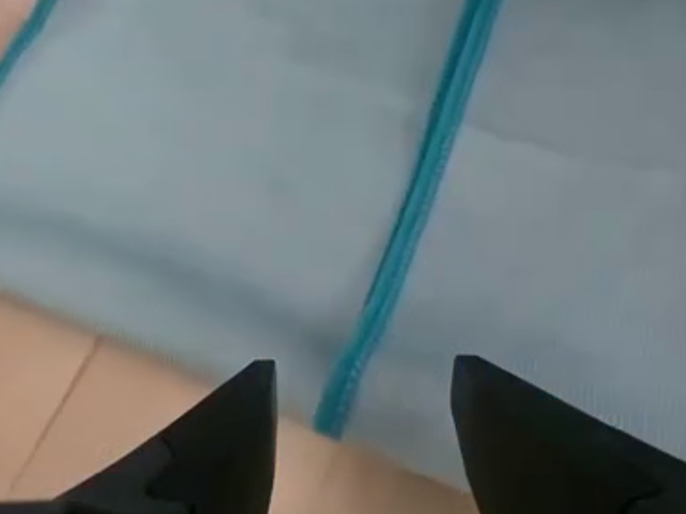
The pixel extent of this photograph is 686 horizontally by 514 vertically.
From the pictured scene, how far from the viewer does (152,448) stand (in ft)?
0.222

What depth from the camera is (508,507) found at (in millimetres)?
83

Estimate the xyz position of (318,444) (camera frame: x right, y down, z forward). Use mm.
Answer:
(-6, 45, 142)

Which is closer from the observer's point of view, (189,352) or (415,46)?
(189,352)

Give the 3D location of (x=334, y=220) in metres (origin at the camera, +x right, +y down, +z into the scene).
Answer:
(-0.003, -0.010, 0.169)

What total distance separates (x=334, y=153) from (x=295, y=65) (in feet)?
0.125

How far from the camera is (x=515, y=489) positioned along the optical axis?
8.0 centimetres

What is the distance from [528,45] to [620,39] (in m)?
0.026

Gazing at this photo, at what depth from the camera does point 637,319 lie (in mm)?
147

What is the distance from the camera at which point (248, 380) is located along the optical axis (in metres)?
0.092

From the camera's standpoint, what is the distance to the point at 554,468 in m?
0.071

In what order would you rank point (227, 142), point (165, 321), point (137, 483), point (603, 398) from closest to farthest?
point (137, 483), point (603, 398), point (165, 321), point (227, 142)

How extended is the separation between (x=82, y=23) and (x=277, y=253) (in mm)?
129

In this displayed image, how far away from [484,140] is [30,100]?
15.5 cm

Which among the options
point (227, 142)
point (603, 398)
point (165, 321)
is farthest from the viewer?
point (227, 142)

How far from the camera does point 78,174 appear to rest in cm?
18.8

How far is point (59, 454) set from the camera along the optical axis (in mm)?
149

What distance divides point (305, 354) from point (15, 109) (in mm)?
141

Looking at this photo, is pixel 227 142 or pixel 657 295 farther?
pixel 227 142

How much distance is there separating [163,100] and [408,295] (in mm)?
107

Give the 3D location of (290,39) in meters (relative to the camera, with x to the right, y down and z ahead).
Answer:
(-0.018, -0.072, 0.201)

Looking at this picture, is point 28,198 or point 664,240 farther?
point 28,198

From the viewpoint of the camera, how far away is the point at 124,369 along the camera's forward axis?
0.157 meters
